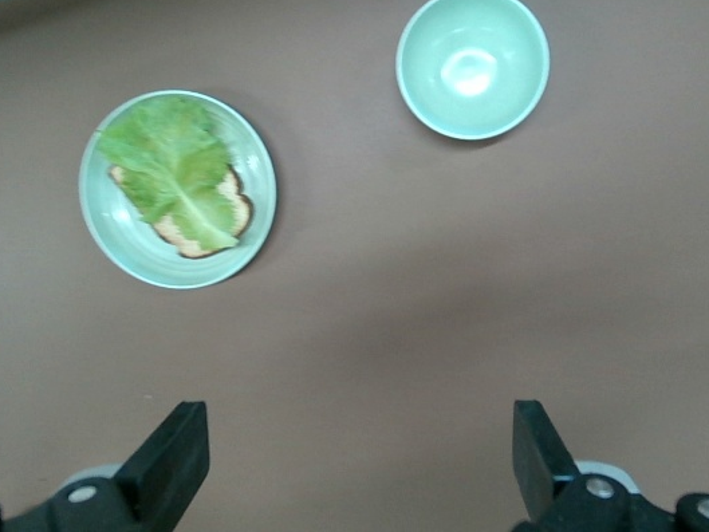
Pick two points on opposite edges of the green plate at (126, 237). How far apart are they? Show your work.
Real size ≈ 20.1 cm
Edges: (79, 189), (275, 189)
Size in pixels = 275 - 79 = 196 px
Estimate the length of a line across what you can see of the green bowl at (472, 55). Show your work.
Real size ≈ 13.6 cm
Edges: (397, 62), (548, 62)
Size in pixels = 548 - 397 = 151 px
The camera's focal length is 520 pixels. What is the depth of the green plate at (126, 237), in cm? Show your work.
Depth = focal length × real size / size in pixels = 520 × 20.1 / 196 = 53.3 cm
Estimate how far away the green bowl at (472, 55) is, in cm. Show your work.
Depth = focal length × real size / size in pixels = 520 × 13.6 / 151 = 46.8 cm
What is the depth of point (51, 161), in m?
0.551
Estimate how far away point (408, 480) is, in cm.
55.8
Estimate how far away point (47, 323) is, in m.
0.566
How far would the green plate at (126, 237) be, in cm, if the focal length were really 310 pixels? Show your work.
Depth = focal length × real size / size in pixels = 310 × 20.1 / 196 = 31.8 cm
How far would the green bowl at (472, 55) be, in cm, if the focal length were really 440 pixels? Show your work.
Depth = focal length × real size / size in pixels = 440 × 13.6 / 151 = 39.6 cm
